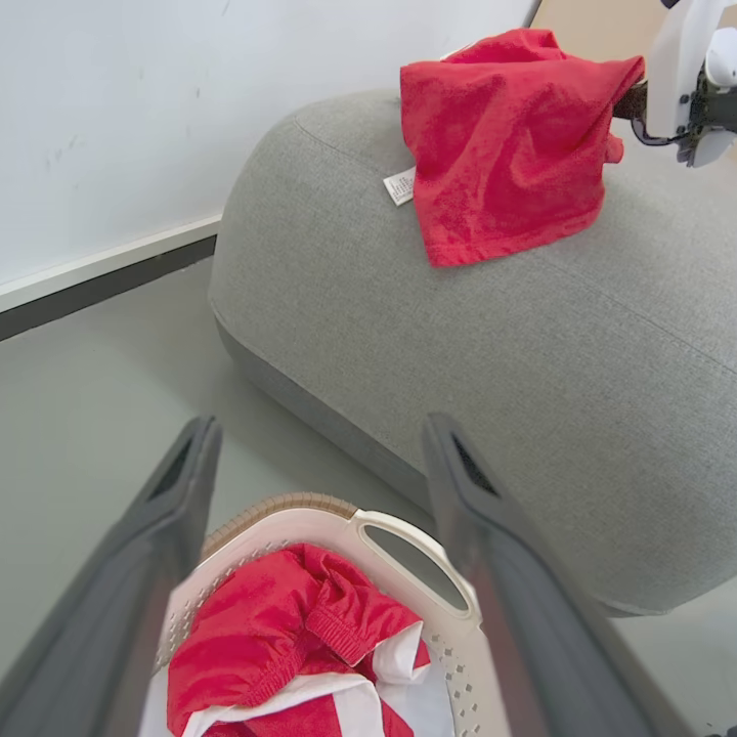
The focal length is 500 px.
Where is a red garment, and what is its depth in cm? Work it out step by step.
Pixel: (302, 636)
Opposite edges: (184, 640), (420, 640)
Apparent span = 420 − 184 = 236 px
True span ≈ 16.3 cm
Depth = focal length × true span / apparent span = 500 × 16.3 / 236 = 34.5 cm
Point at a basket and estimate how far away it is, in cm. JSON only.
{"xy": [297, 518], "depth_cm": 37.9}
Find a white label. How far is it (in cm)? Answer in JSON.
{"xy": [397, 182], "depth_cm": 40.0}
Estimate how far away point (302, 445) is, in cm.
59.3
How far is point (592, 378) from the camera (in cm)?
36.0
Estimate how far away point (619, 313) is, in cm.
35.5
